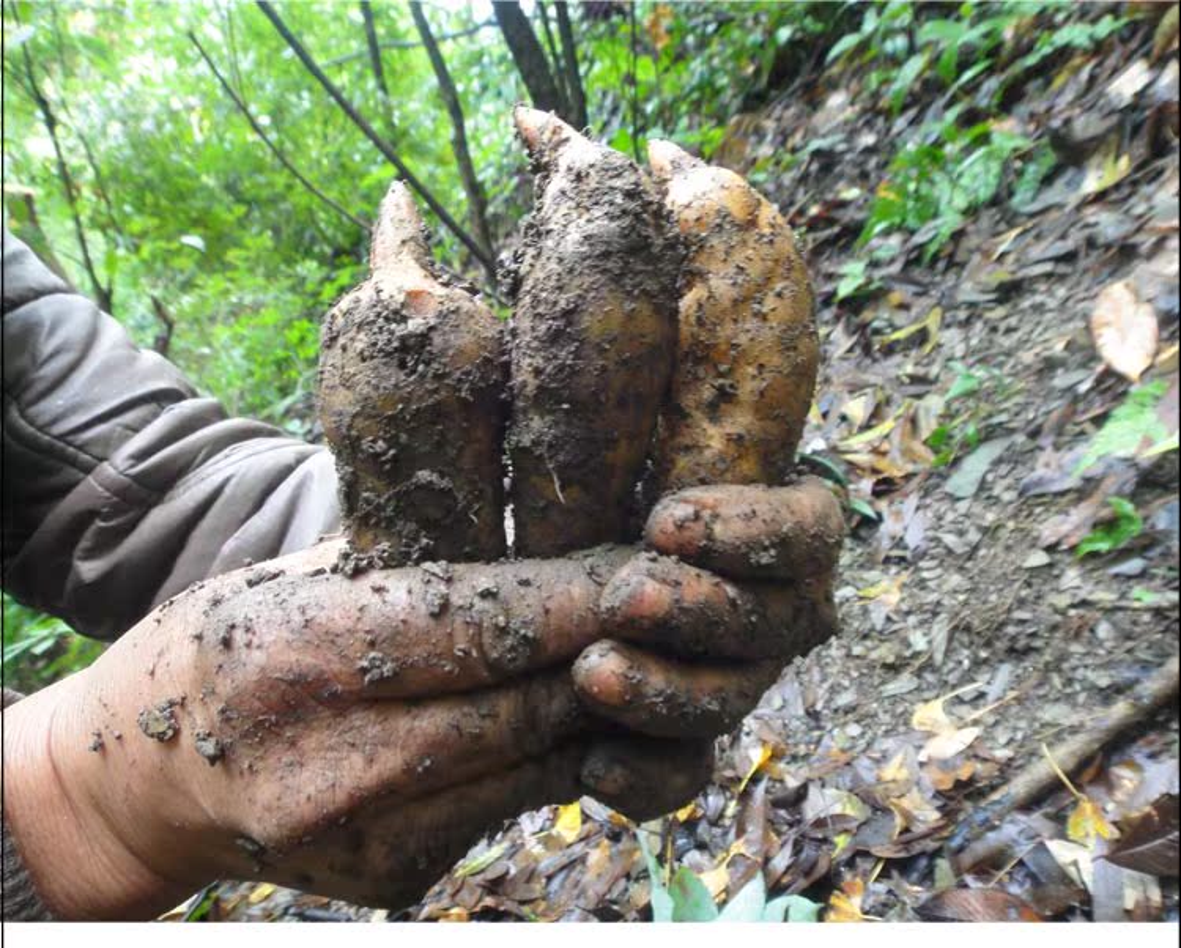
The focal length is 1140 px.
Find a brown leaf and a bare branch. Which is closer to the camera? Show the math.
Brown leaf: pixel (977, 906), depth ≈ 73.3 cm
Bare branch: pixel (66, 180), depth ≈ 161.7 cm
Comparison: 73.3 < 161.7
Answer: brown leaf
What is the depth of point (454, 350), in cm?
55.1
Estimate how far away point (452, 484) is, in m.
0.57
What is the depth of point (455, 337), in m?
0.55
